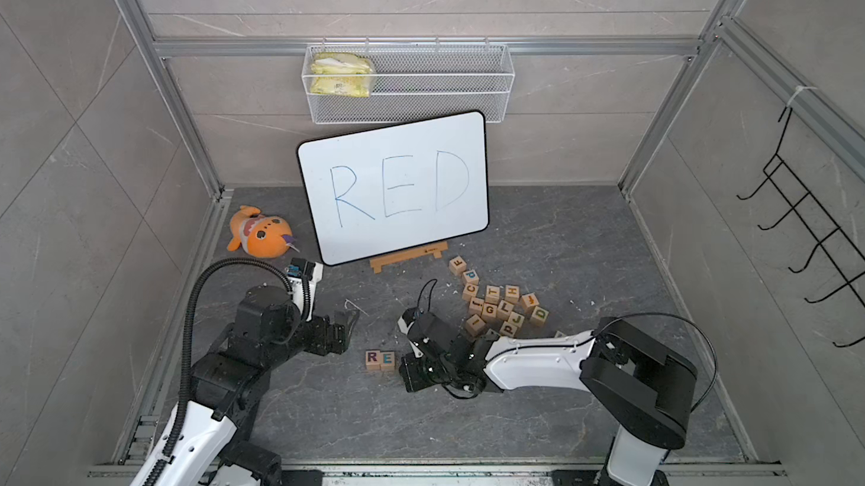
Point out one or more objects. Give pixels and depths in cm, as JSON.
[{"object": "wooden block purple R", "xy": [375, 359], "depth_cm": 88.4}, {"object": "white dry-erase board", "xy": [379, 191], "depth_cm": 95.3}, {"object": "wooden easel stand", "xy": [437, 250], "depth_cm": 104.0}, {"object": "orange plush toy", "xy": [264, 236], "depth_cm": 101.3}]
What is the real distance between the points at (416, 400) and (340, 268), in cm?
36.1
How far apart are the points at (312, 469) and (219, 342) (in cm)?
36.9
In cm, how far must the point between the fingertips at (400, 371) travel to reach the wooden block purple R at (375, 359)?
5.8
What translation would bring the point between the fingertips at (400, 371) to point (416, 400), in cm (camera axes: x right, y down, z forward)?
3.3, 4.7, -3.0
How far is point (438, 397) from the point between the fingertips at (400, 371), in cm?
9.0
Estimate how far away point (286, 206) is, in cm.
119.8
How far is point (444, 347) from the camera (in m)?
0.699
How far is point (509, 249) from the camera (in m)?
1.100
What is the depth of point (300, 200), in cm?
92.5
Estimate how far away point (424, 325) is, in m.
0.718
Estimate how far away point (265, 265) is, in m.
0.625
